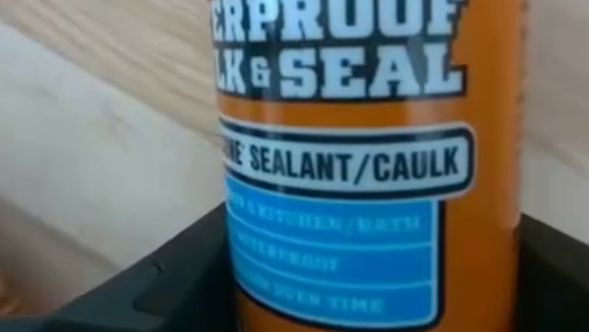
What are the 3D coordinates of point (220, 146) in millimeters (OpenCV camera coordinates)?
(-19, -5, 130)

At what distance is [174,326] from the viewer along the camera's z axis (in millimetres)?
63

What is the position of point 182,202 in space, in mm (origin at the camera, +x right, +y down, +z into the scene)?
(-29, 9, 136)

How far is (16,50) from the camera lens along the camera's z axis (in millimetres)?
132

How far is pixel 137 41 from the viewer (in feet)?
0.41

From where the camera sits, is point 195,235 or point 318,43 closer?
point 318,43

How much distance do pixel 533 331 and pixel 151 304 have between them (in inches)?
2.26

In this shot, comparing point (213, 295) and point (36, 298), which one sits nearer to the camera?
point (213, 295)

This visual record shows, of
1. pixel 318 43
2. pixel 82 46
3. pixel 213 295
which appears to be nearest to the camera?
pixel 318 43

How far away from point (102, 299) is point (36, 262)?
0.10m

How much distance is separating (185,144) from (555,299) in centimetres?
9.1

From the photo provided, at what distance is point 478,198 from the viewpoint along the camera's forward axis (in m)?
0.06

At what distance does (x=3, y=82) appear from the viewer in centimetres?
13.5

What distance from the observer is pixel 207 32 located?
123 mm

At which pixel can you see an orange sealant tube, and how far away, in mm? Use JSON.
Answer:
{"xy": [357, 74], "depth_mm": 55}

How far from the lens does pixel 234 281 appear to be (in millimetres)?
82

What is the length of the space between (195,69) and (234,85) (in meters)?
0.07

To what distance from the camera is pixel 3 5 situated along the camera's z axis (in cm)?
12.9
